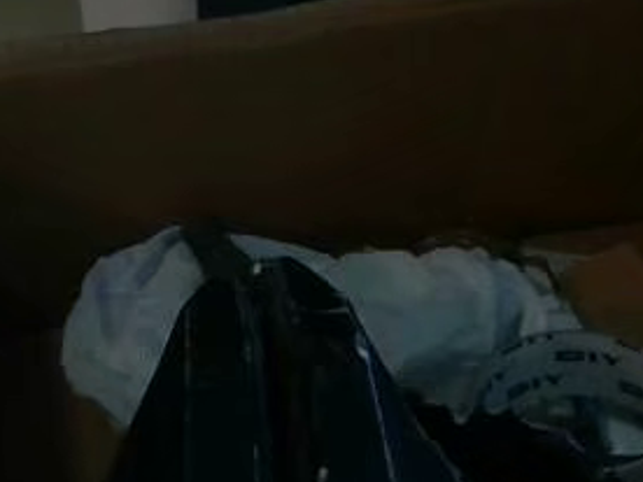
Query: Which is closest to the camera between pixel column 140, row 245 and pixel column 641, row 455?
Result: Should be pixel column 641, row 455.
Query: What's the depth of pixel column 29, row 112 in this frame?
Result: 39.1 centimetres or so.
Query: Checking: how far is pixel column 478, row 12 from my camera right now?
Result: It's roughly 43.0 centimetres from the lens.
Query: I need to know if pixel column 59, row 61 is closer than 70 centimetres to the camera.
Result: yep
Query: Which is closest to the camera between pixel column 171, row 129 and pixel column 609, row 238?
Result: Pixel column 171, row 129 is nearer.
